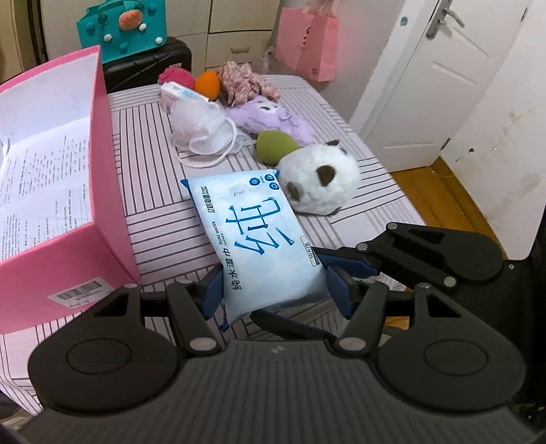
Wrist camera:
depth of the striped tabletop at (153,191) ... 23.9 cm.
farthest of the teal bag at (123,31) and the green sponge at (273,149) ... The teal bag.
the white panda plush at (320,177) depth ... 21.5 cm.
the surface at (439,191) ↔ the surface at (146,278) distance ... 166.0 cm.
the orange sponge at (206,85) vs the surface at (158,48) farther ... The surface at (158,48).
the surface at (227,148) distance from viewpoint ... 27.4 cm.
